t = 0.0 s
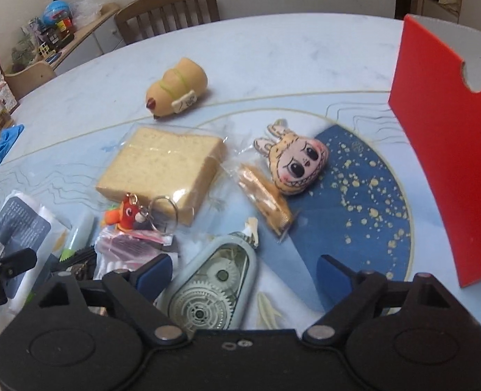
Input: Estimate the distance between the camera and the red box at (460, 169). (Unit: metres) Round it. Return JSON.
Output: {"result_m": 0.14}
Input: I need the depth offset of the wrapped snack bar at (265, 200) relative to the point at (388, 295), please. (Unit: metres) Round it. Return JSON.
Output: {"result_m": 0.11}
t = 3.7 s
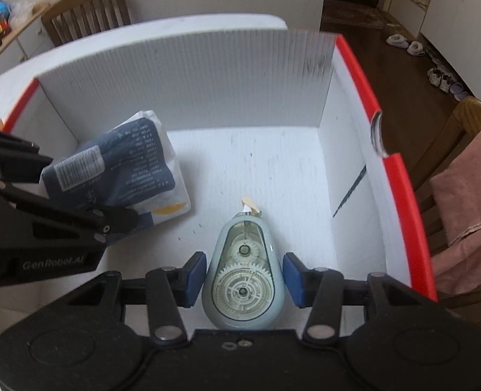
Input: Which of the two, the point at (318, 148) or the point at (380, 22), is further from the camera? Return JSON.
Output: {"result": "point at (380, 22)"}
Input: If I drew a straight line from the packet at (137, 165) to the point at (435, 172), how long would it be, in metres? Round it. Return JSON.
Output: {"result_m": 0.52}
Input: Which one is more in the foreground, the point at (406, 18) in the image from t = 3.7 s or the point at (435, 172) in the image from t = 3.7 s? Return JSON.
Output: {"result": "point at (435, 172) in the image from t = 3.7 s"}
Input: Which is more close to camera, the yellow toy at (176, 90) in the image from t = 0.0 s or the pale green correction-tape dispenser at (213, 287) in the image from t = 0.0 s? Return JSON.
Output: {"result": "pale green correction-tape dispenser"}
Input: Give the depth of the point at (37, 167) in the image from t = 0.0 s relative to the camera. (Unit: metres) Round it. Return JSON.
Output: {"result_m": 0.31}
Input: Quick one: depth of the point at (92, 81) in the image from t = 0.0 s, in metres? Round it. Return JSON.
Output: {"result_m": 0.43}
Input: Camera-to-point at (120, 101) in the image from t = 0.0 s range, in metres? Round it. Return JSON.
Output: {"result_m": 0.34}
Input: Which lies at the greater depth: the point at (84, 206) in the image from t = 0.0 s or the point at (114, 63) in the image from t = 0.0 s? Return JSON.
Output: {"result": "point at (114, 63) in the image from t = 0.0 s"}
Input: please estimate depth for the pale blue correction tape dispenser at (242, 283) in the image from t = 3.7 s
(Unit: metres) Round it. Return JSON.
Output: {"result_m": 0.13}
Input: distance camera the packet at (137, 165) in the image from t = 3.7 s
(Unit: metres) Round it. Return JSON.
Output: {"result_m": 0.16}
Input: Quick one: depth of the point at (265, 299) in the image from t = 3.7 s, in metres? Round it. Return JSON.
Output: {"result_m": 0.12}
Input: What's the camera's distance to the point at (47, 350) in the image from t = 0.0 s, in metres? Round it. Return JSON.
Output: {"result_m": 0.04}
